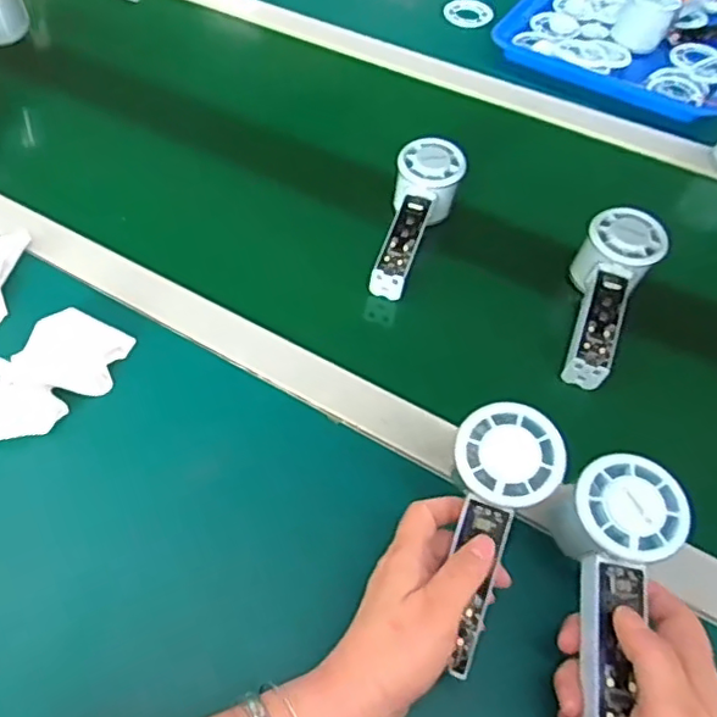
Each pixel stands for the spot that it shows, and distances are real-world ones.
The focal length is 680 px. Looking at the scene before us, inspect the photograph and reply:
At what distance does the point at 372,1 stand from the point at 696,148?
16.97 inches

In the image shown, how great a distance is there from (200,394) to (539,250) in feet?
1.14

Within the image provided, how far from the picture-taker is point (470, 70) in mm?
796

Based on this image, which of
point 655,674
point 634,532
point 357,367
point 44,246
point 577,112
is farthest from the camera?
point 577,112

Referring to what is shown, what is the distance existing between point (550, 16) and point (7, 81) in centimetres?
66.5

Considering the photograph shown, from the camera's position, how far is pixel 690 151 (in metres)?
0.78

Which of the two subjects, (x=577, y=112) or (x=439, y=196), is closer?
(x=439, y=196)

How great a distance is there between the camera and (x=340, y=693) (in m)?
0.35

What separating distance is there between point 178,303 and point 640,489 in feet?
1.16

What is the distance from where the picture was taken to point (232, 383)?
0.52 meters

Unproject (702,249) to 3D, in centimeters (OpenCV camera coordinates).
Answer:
(38.6, -13.0, 87.2)

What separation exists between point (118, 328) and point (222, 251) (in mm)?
202

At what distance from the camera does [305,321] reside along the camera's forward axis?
709mm

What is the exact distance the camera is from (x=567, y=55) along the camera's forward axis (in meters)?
0.81

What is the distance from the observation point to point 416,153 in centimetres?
62.3

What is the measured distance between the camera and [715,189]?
78.4cm

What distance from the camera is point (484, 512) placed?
41.8cm

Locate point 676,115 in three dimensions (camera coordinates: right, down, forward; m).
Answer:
(0.326, -0.262, 0.791)

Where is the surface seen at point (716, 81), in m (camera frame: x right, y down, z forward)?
(0.381, -0.308, 0.824)

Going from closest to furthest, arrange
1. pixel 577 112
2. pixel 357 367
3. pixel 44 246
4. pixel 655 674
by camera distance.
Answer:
pixel 655 674, pixel 44 246, pixel 357 367, pixel 577 112

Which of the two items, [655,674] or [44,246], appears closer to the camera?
[655,674]

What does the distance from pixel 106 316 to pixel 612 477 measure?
1.245 ft
